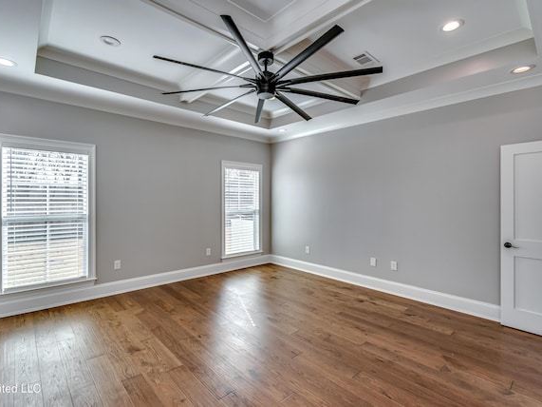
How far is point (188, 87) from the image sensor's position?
375 centimetres

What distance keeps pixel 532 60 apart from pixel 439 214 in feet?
6.11

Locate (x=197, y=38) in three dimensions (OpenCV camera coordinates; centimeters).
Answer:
(-72, -162, 271)

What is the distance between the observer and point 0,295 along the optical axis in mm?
3095

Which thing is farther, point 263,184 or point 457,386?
point 263,184

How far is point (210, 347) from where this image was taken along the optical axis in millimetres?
2611

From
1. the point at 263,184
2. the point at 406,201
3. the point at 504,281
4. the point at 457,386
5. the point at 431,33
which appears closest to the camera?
the point at 457,386

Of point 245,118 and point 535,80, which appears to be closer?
point 535,80

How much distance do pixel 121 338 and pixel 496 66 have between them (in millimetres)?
4646

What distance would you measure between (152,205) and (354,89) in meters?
3.45

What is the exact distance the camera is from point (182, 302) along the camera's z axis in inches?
146

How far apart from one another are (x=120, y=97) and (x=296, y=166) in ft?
10.8

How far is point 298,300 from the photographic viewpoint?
389 centimetres

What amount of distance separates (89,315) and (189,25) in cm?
338

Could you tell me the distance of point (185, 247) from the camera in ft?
15.6

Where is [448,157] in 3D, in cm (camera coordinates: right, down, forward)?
(231, -60, 370)

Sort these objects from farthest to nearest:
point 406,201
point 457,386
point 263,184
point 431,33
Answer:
point 263,184, point 406,201, point 431,33, point 457,386

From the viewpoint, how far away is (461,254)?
3.61m

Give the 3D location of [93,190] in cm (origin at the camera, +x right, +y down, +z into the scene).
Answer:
(-248, -18, 377)

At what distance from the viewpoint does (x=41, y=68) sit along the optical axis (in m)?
2.87

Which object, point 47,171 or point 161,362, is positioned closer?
point 161,362

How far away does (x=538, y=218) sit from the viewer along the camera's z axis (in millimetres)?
3048

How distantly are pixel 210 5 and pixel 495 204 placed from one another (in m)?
3.70
